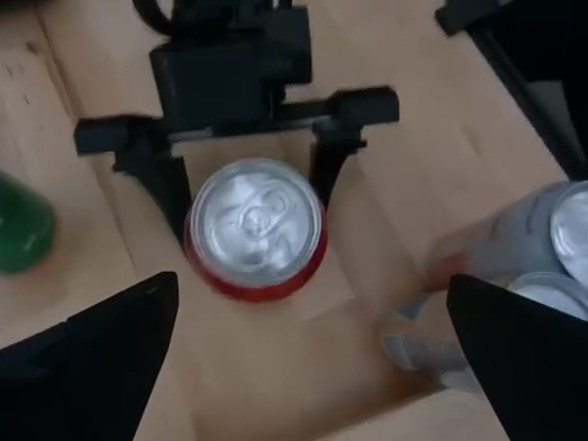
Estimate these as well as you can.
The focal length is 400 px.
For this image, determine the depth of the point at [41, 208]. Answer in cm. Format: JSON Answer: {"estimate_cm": 25.7}
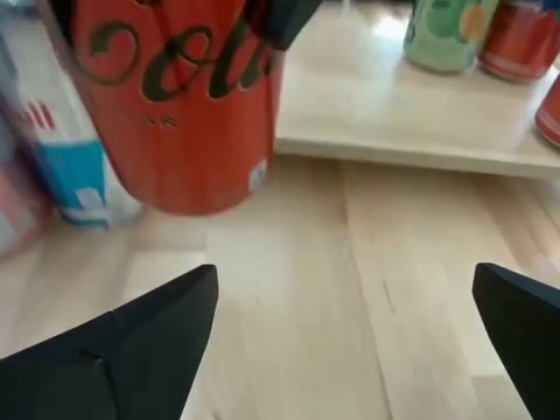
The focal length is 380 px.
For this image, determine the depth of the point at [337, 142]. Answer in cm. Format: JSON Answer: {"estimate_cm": 24.5}
